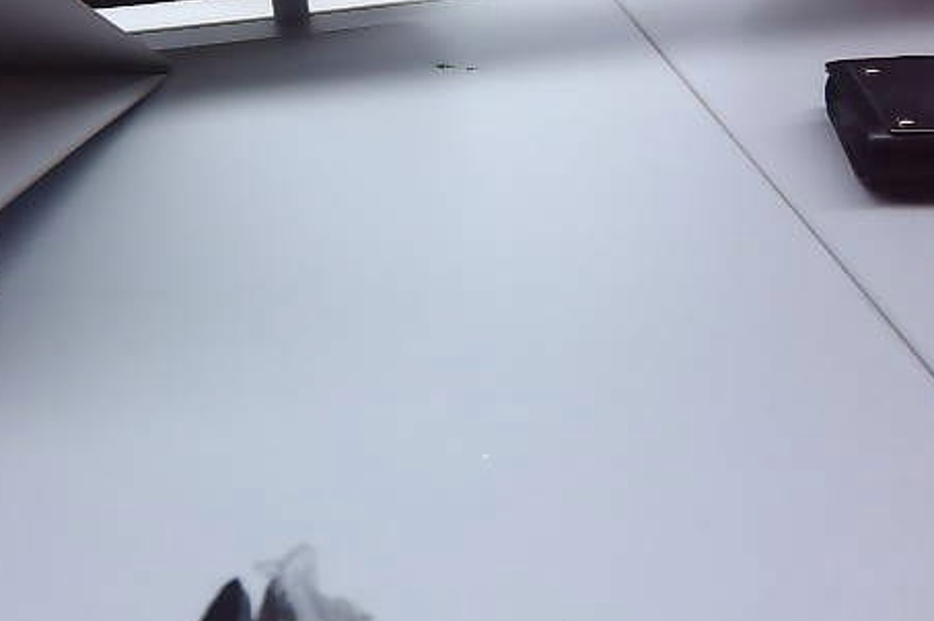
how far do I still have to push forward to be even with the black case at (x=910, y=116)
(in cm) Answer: Still 29.5 cm.
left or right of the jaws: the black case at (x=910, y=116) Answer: Easy: right.
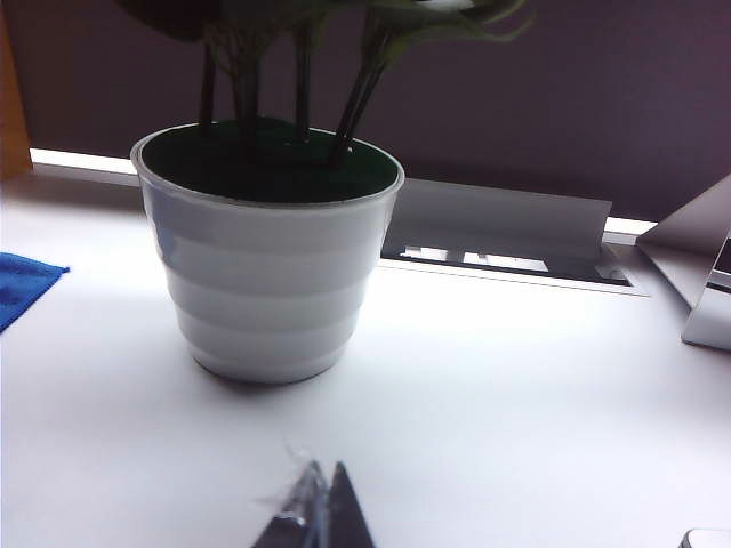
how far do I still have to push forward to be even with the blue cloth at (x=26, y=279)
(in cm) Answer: Still 29.4 cm.
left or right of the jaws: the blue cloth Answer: Easy: left.
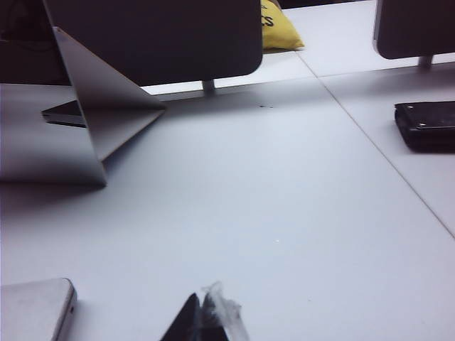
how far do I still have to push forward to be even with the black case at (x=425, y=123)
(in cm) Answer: Still 29.8 cm.
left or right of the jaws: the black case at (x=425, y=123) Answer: Easy: right.
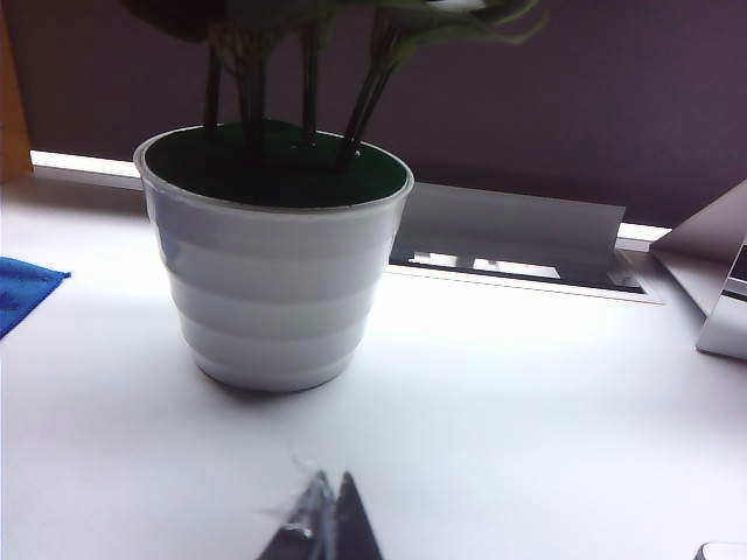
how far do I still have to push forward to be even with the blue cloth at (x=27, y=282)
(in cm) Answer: Still 29.5 cm.
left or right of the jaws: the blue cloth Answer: Easy: left.
